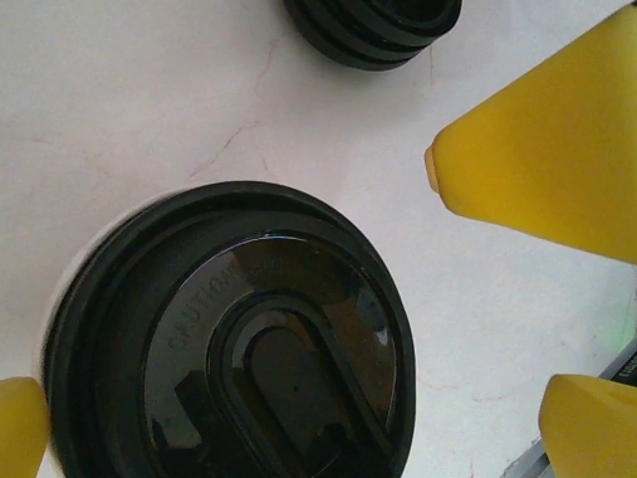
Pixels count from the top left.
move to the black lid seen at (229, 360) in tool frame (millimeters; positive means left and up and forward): [12, 7, 3]
